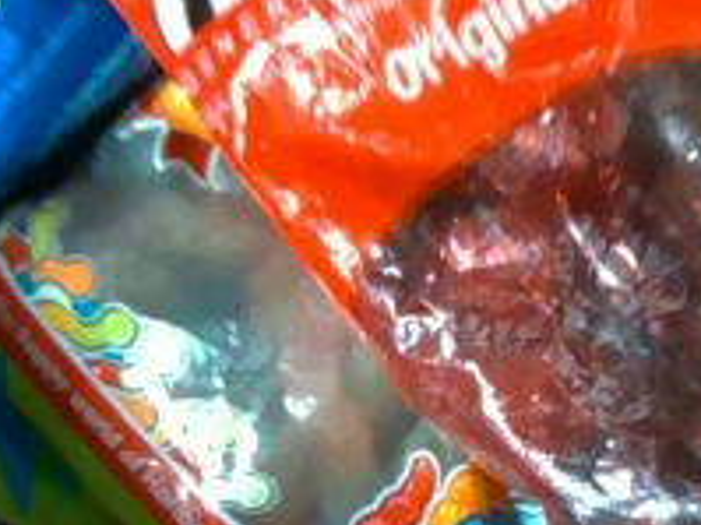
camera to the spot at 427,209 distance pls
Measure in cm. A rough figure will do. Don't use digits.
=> fifteen centimetres
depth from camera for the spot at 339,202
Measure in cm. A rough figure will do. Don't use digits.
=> sixteen centimetres
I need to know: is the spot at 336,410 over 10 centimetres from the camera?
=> yes
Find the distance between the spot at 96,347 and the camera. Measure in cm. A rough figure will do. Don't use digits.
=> nineteen centimetres
